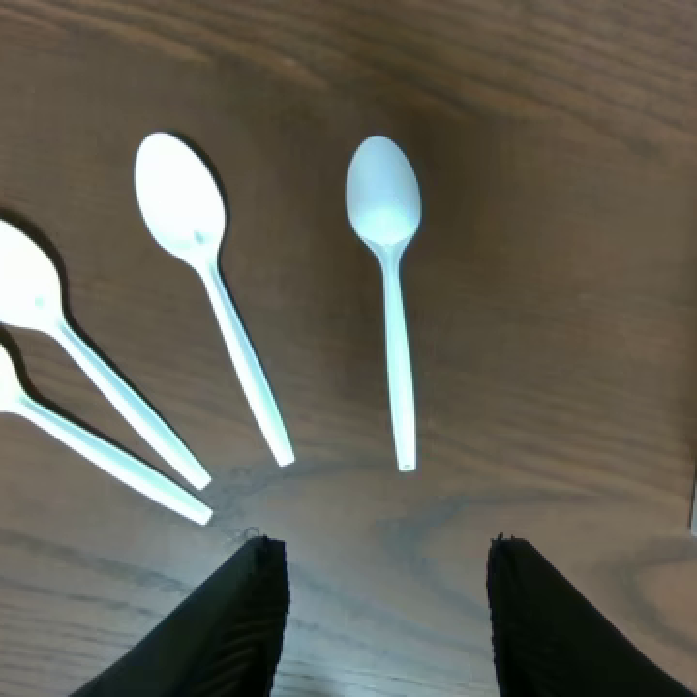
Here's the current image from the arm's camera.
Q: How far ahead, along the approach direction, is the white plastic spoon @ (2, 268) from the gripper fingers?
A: about 20.9cm
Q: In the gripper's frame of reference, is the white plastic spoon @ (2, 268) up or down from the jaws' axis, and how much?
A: 2.3cm down
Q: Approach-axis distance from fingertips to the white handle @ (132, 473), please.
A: about 16.7cm
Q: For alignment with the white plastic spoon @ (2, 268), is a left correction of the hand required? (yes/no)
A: yes
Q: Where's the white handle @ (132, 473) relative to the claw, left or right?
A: left
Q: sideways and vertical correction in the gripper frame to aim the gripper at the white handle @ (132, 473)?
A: 11.6cm left / 10.9cm down
